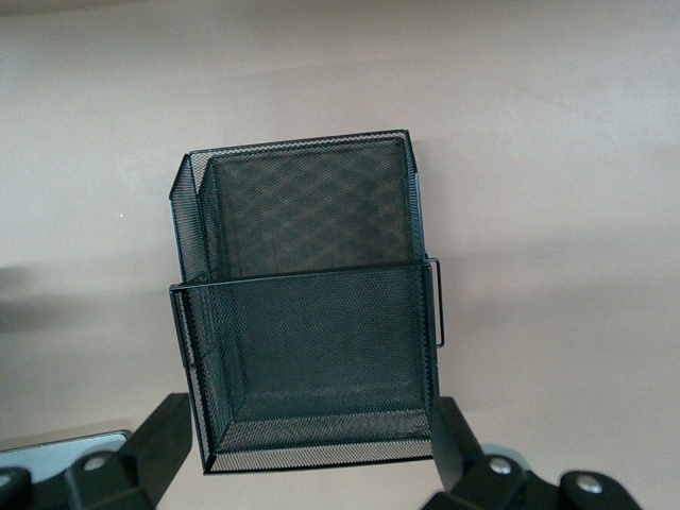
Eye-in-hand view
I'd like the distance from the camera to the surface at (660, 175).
20.2 in
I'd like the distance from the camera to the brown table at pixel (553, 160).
20.2 in
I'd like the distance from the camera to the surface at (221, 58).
20.0 in
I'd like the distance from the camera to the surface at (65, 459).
23.0 in
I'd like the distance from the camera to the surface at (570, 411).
22.1 in
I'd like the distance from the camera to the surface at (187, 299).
16.1 in
